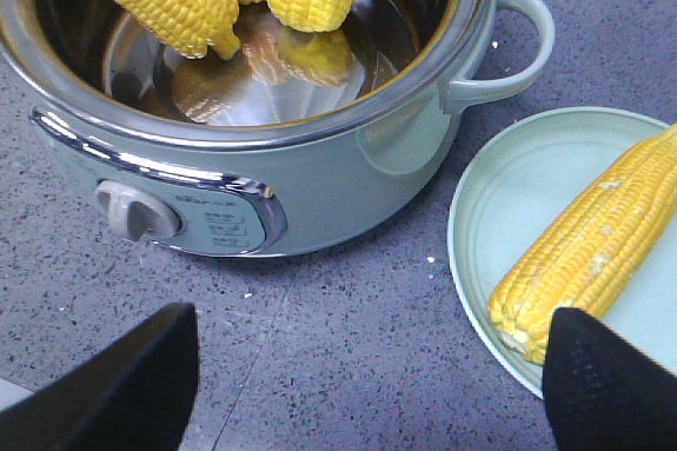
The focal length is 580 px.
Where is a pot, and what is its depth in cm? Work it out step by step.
Pixel: (244, 181)
Opposite edges: (35, 97), (506, 97)
Size in pixels = 506 - 35 = 471 px
Actual size: about 20.2 cm
Depth = focal length * actual size / size in pixels = 580 * 20.2 / 471 = 24.9 cm
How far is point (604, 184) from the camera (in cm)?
33.5
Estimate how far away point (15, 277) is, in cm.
33.7
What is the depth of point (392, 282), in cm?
34.9
